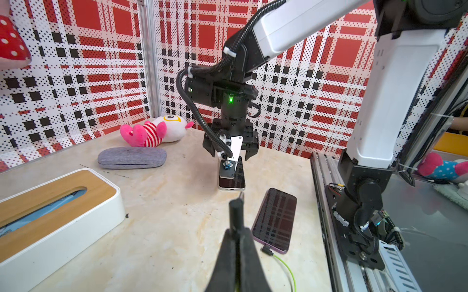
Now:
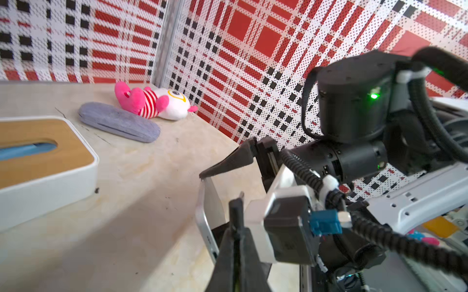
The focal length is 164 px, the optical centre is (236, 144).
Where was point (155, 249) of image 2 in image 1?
[184, 246]
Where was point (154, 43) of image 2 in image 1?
[142, 82]
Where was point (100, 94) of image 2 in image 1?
[111, 141]
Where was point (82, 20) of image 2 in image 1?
[80, 87]
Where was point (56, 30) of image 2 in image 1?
[64, 104]
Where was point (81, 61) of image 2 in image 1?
[89, 121]
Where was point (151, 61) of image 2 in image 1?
[144, 99]
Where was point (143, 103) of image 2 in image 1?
[145, 135]
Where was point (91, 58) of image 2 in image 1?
[96, 115]
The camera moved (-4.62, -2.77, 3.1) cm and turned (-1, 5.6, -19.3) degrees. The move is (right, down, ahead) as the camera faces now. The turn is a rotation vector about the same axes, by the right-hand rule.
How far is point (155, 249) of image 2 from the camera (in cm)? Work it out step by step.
Match in image 1: (184, 246)
Lens distortion: small, but non-square pixels can throw off triangulation
Estimated depth: about 24.1 cm
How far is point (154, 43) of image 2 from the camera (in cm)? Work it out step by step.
Match in image 1: (142, 82)
Lens distortion: small, but non-square pixels can throw off triangulation
Estimated depth: about 63.2 cm
